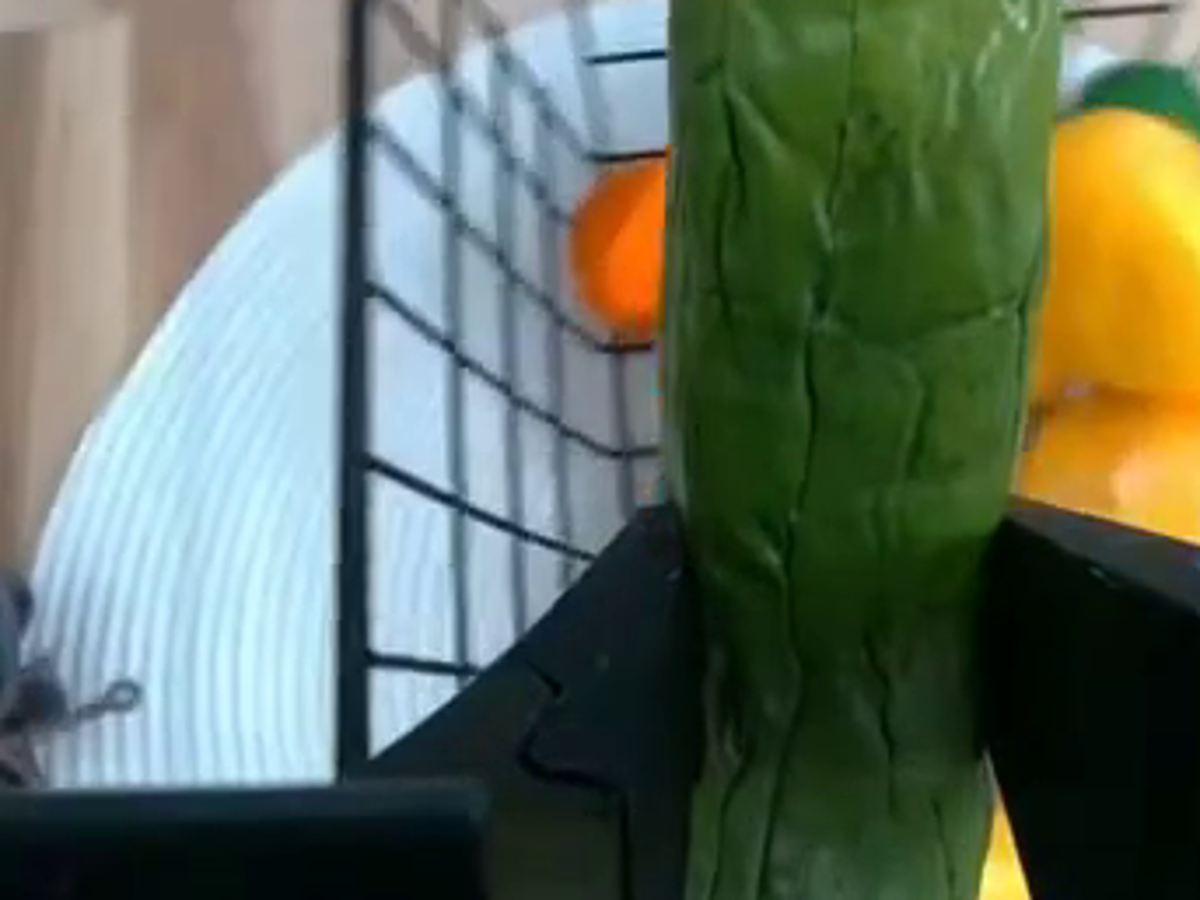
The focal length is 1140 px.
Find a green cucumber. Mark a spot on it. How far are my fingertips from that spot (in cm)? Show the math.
Where the fingertips would meet: pixel (820, 551), depth ≈ 10.9 cm
Green cucumber: pixel (851, 180), depth ≈ 8.1 cm
Forward = object depth - fingertip depth = 8.1 - 10.9 = -2.8 cm
Right of the fingertips ≈ 0.0 cm
Down from the fingertips ≈ -3.1 cm
Total distance = sqrt(forward^2 + right^2 + down^2) = sqrt((-2.8)^2 + 0.0^2 + (-3.1)^2) = 4.2 cm
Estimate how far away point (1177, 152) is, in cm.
22.9
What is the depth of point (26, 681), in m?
0.254
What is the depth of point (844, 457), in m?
0.087
